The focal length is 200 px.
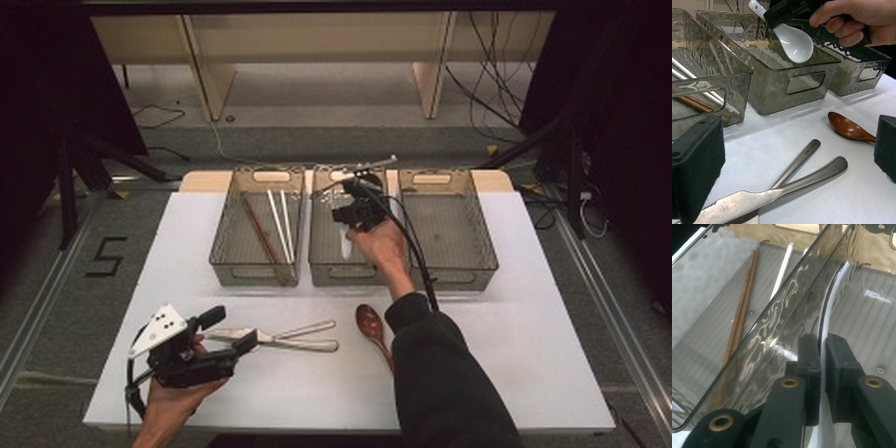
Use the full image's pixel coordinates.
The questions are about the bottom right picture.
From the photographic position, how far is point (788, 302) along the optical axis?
195 mm

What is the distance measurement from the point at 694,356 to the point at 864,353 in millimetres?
210

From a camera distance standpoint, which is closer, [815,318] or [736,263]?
[815,318]

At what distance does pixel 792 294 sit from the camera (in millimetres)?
194

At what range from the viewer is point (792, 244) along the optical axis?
30.8cm

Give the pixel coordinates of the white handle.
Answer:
[831, 298]

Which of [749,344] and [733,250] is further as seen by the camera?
[733,250]

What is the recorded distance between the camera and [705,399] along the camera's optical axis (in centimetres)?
15.3

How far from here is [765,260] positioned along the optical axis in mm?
320

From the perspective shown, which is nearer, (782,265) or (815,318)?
(815,318)

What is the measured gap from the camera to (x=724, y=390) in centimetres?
16.5

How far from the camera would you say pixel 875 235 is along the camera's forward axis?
22.0cm

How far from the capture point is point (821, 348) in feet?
0.286

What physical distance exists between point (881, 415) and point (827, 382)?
33mm

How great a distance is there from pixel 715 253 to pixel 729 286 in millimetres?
49

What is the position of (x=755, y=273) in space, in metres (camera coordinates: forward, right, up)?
(0.311, -0.042, 0.095)

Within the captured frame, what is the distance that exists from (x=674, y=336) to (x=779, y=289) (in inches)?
7.24

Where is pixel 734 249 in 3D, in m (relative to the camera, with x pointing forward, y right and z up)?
(0.309, -0.072, 0.129)
